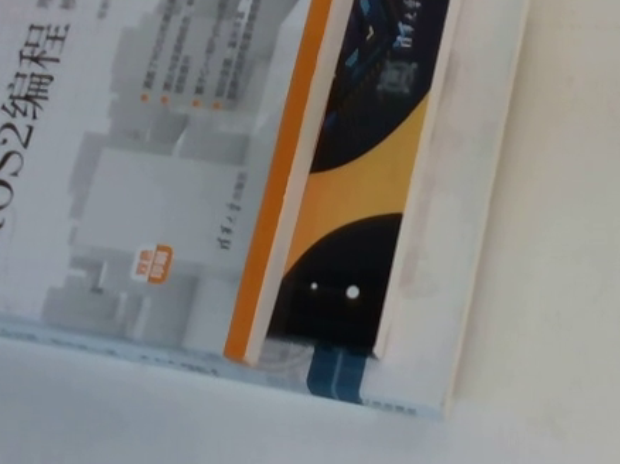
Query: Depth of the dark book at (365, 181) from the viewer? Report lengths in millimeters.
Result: 321 mm
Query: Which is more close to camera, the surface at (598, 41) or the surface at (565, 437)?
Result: The surface at (565, 437)
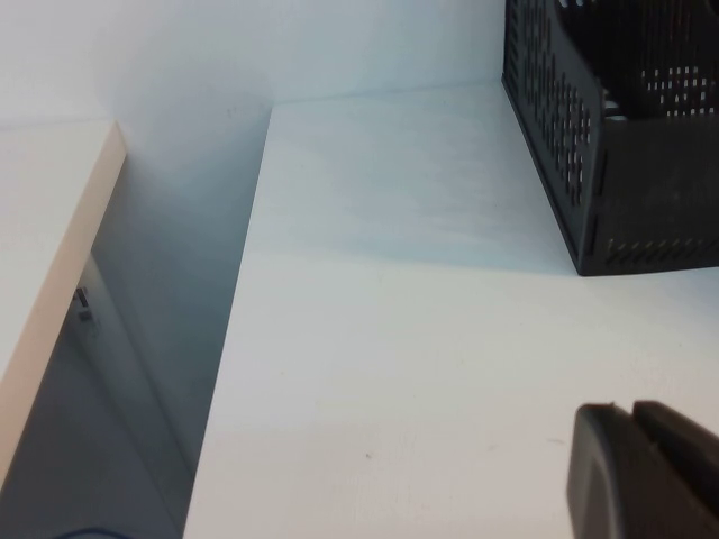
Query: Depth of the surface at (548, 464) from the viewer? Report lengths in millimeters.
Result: 292 mm
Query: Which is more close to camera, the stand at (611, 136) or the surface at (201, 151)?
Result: The stand at (611, 136)
